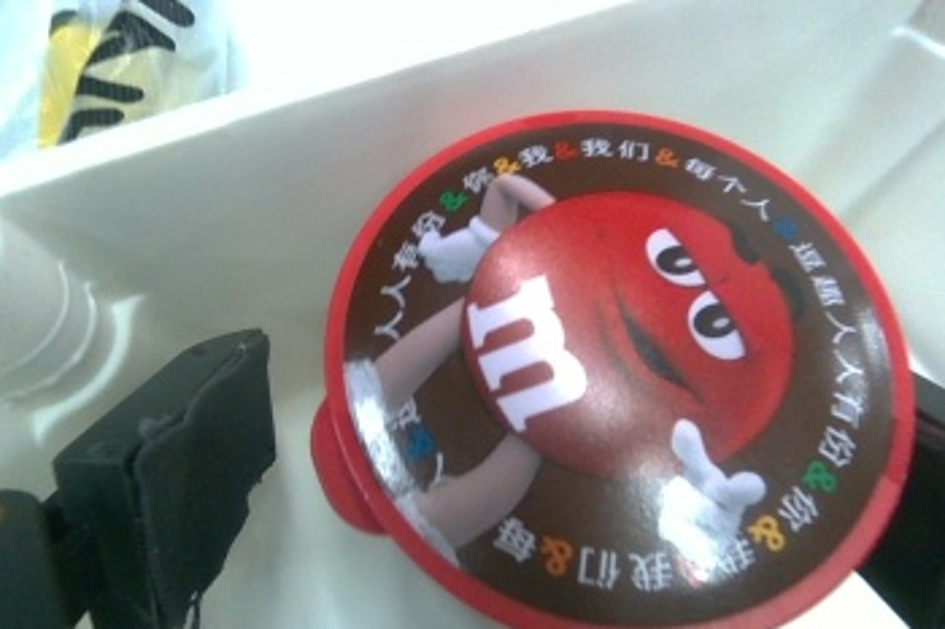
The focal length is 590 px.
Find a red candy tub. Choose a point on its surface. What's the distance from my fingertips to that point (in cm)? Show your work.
Where the fingertips would meet: pixel (514, 368), depth ≈ 11.2 cm
Red candy tub: pixel (614, 376), depth ≈ 5.7 cm
Ahead = object depth − fingertip depth = 5.7 − 11.2 = -5.5 cm
Right of the fingertips ≈ 0.5 cm
Down from the fingertips ≈ -0.3 cm
Straight-line distance = √(ahead² + right² + down²) = √((-5.5)² + 0.5² + (-0.3)²) = 5.5 cm
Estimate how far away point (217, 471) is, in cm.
7.2
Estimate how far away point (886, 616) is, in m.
0.114
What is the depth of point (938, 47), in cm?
11.1
